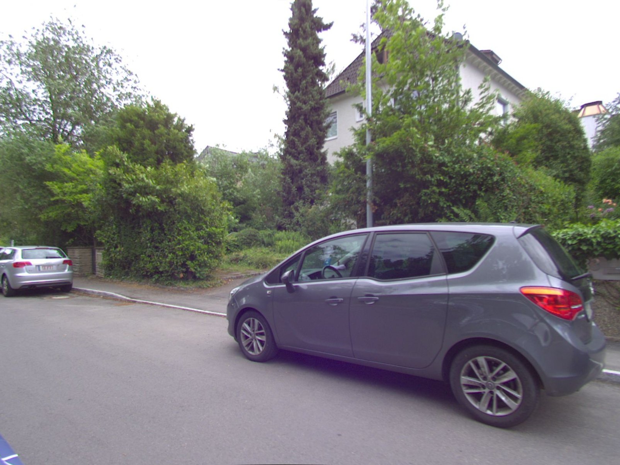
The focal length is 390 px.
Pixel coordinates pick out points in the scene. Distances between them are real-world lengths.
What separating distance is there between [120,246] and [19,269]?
3.22 m

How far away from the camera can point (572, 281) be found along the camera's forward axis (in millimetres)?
2999

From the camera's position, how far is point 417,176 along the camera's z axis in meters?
7.21

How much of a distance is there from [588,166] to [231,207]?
10682 millimetres

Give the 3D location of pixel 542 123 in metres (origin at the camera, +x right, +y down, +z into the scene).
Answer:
(4.32, -1.98, 7.51)

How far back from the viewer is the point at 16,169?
16063 mm

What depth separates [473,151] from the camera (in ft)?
23.4

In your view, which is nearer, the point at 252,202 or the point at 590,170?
the point at 590,170

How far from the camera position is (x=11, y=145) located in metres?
15.1

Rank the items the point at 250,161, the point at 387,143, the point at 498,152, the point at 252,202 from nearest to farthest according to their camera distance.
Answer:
the point at 387,143 < the point at 498,152 < the point at 252,202 < the point at 250,161

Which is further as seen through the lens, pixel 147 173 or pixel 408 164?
pixel 147 173

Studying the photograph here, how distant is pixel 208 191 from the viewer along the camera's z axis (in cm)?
1099

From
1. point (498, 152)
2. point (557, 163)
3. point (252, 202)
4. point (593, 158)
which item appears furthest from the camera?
point (252, 202)

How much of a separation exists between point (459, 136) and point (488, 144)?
22.2 inches

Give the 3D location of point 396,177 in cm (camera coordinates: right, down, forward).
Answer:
(171, -106, 783)

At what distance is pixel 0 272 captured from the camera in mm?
10502

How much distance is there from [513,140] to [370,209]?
2.97 meters

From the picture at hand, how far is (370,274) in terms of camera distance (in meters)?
3.82

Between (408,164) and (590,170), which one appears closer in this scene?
(408,164)

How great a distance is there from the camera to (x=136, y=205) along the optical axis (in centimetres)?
1074

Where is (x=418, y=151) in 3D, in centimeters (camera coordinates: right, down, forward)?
(188, -138, 689)

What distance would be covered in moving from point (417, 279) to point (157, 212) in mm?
9127

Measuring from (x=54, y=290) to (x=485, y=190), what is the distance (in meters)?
12.2
